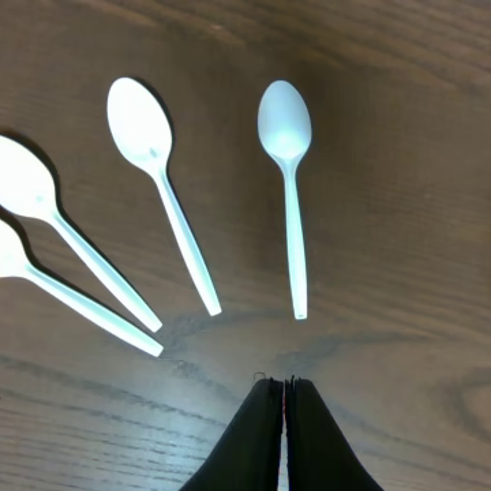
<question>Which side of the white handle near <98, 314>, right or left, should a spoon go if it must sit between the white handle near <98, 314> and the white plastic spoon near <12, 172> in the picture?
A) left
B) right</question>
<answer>A)</answer>
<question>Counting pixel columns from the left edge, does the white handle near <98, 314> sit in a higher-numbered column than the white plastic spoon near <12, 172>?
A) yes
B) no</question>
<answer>A)</answer>
